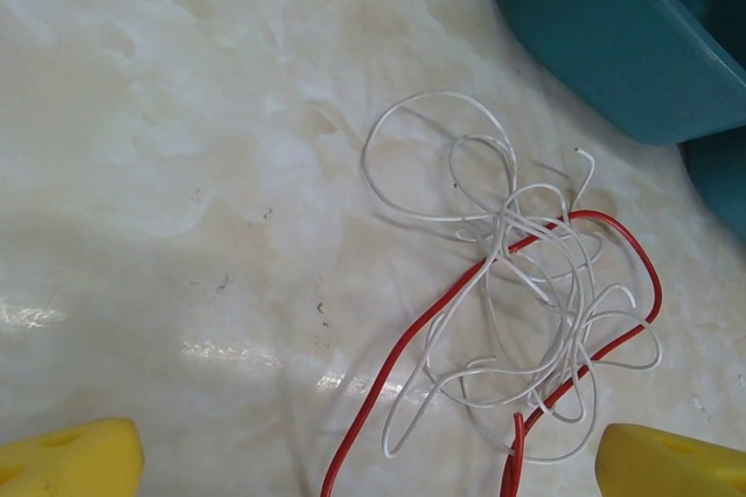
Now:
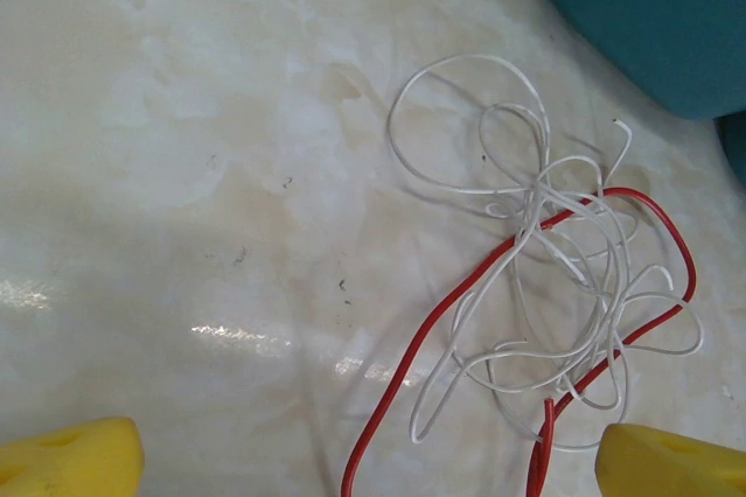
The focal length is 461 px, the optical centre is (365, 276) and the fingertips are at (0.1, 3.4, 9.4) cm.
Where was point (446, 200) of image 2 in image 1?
[418, 226]
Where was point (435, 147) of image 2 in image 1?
[408, 177]
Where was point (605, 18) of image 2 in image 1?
[566, 55]
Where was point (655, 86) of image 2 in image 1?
[617, 116]
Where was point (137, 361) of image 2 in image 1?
[125, 382]
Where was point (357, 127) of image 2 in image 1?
[334, 160]
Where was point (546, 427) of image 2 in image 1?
[517, 441]
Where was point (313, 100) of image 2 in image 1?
[291, 136]
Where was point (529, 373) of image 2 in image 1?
[500, 389]
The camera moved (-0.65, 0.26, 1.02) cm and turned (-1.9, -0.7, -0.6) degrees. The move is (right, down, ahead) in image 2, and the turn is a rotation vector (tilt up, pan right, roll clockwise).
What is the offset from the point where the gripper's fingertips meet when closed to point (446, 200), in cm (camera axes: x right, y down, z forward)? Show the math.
In image 1: (418, 226)
Lens distortion: small
Without the rotation = (418, 226) rotated by (1.9, 0.7, 0.6) degrees = (425, 211)
Parallax in x = 425 - 446 = -21 px
Pixels from centre = 425 - 365 = 60 px
Depth = (focal length * move right - pixels from centre * move ahead) / parallax = (461 * (-0.65) - 60 * 1.02) / (-21) = (-299.65 - 61.2) / (-21) = -360.85 / (-21) = 17.2 cm
Right of the camera = (x - centre x) * depth / focal length = (446 - 365) * 17.2 / 461 = 3.0 cm
Down from the camera = (y - centre y) * depth / focal length = (200 - 276) * 17.2 / 461 = -2.8 cm
Offset = (right, down, depth) - fingertips = (3.0, -2.8, 17.2) - (0.1, 3.4, 9.4) = (2.9, -6.2, 7.8) cm
Between the fingers? no
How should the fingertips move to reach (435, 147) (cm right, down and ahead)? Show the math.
In image 1: (408, 177)
Lens distortion: small
Without the rotation = (408, 177) rotated by (1.9, 0.7, 0.6) degrees = (415, 161)
Parallax in x = 415 - 435 = -20 px
Pixels from centre = 415 - 365 = 50 px
Depth = (focal length * move right - pixels from centre * move ahead) / parallax = (461 * (-0.65) - 50 * 1.02) / (-20) = (-299.65 - 51) / (-20) = -350.65 / (-20) = 17.5 cm
Right of the camera = (x - centre x) * depth / focal length = (435 - 365) * 17.5 / 461 = 2.7 cm
Down from the camera = (y - centre y) * depth / focal length = (147 - 276) * 17.5 / 461 = -4.9 cm
Offset = (right, down, depth) - fingertips = (2.7, -4.9, 17.5) - (0.1, 3.4, 9.4) = (2.6, -8.3, 8.1) cm
Between the fingers? no
